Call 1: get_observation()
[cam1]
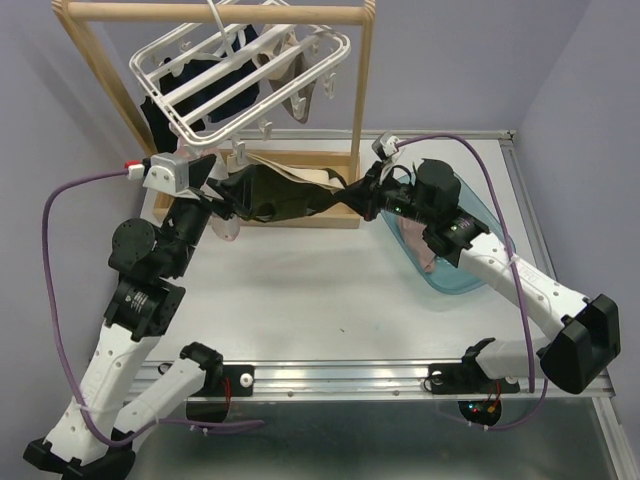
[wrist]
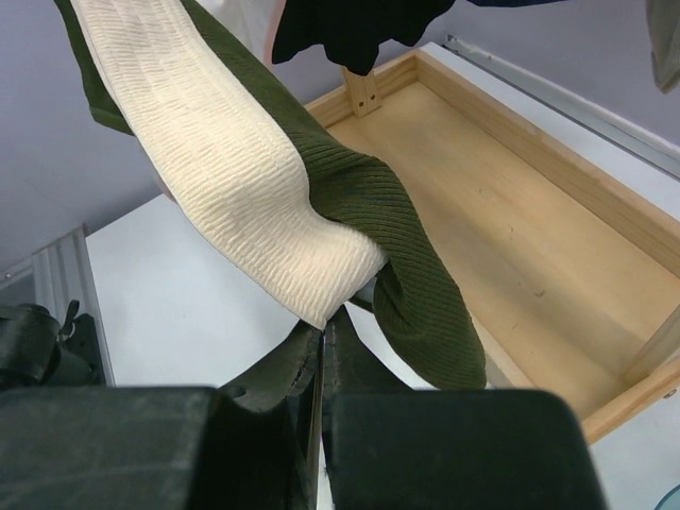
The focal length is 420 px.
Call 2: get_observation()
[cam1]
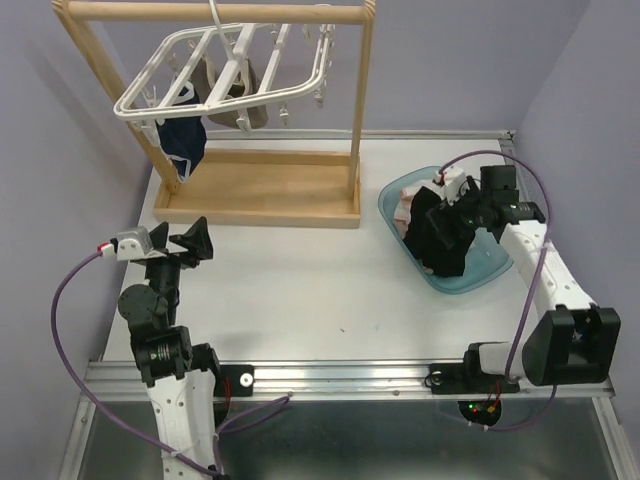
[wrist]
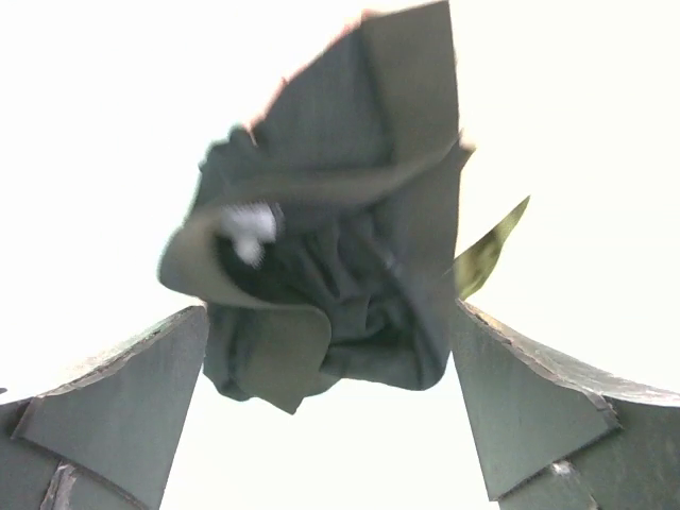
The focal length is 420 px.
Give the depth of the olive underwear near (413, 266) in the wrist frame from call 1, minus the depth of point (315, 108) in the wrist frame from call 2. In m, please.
-0.112m.

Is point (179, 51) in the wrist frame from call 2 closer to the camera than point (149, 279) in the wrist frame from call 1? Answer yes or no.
Yes.

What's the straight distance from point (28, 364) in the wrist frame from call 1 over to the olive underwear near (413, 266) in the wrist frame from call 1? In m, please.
0.447m.

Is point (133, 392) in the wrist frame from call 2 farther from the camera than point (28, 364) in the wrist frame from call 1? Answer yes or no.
No.

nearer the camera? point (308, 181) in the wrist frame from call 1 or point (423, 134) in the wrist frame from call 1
Point (308, 181) in the wrist frame from call 1.

